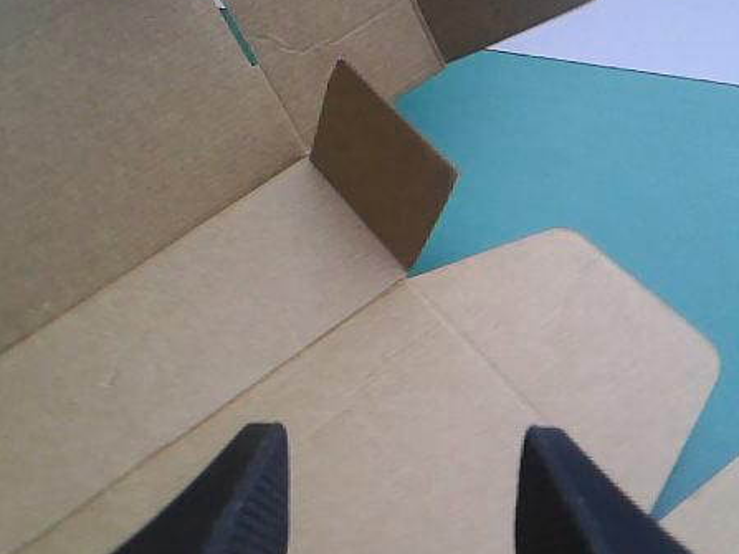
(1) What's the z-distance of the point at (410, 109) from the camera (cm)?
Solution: 63.8 cm
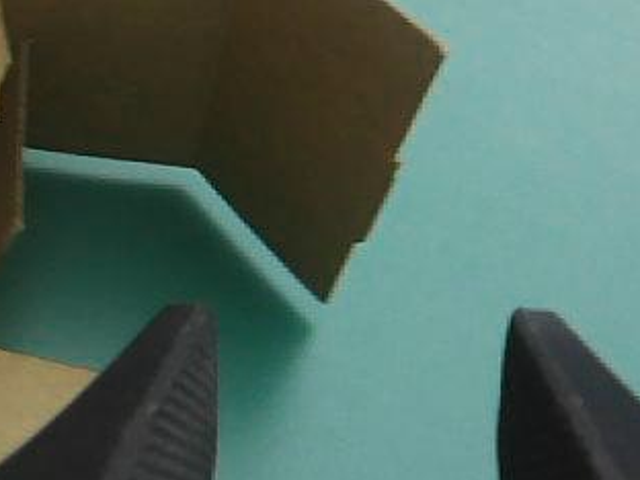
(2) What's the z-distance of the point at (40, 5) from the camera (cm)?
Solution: 42.5 cm
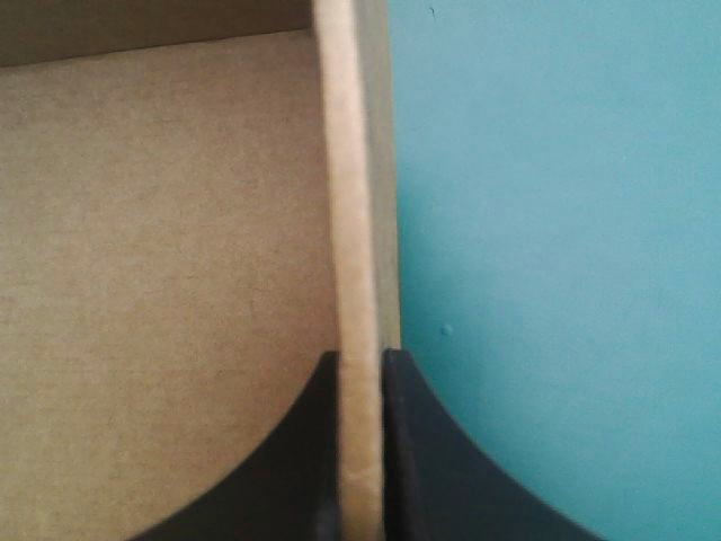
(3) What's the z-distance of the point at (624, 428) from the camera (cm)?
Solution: 26.8 cm
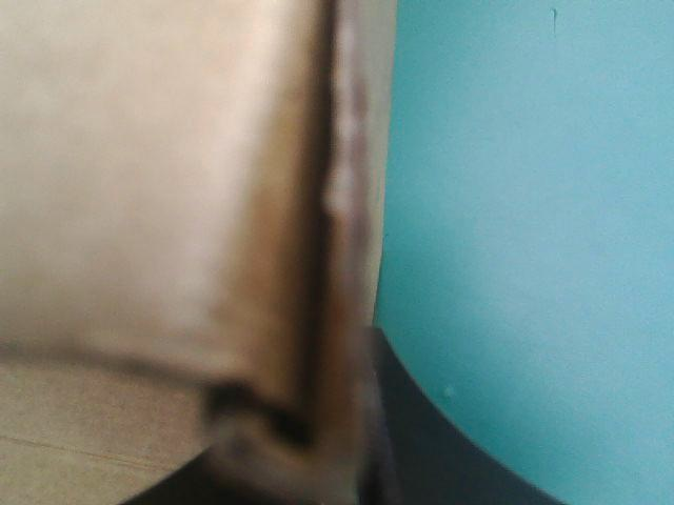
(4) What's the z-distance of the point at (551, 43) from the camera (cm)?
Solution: 22.7 cm
